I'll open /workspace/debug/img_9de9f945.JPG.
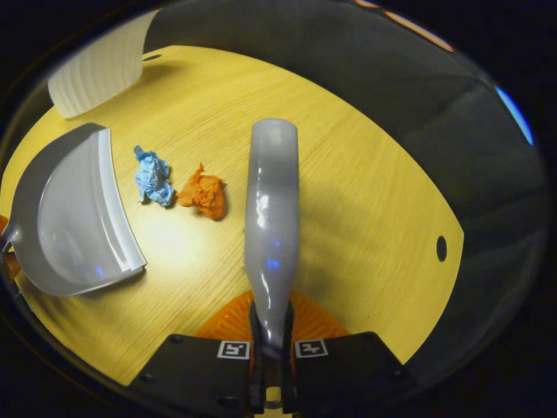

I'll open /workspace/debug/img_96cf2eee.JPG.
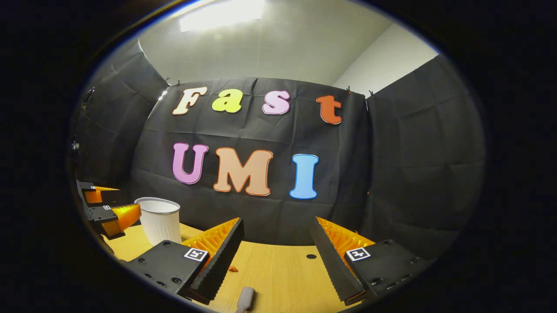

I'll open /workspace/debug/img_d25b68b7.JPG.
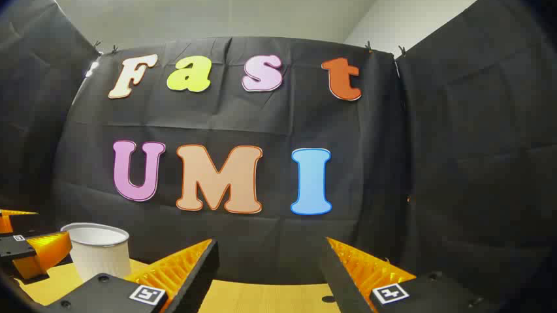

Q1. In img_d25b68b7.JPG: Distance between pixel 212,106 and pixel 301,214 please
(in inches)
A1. 22.4 inches.

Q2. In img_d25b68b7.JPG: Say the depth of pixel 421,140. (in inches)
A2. 29.3 inches.

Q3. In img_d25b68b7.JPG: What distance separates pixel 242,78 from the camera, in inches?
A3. 33.0 inches.

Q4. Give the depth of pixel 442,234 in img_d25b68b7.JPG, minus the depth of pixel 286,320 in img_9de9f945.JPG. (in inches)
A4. 17.7 inches.

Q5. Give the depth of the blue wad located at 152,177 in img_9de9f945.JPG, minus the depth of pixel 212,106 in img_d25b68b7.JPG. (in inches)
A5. -26.1 inches.

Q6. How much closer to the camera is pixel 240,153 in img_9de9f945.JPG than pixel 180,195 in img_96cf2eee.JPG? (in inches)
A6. 21.1 inches.

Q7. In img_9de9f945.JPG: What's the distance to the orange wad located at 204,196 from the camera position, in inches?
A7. 5.4 inches.

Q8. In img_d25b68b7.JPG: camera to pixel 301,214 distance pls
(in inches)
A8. 27.7 inches.

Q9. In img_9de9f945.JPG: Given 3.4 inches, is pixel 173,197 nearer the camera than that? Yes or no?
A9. No.

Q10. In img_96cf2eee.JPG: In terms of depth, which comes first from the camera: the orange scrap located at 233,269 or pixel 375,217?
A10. The orange scrap located at 233,269.

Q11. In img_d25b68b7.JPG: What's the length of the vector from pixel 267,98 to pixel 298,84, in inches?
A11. 5.9 inches.

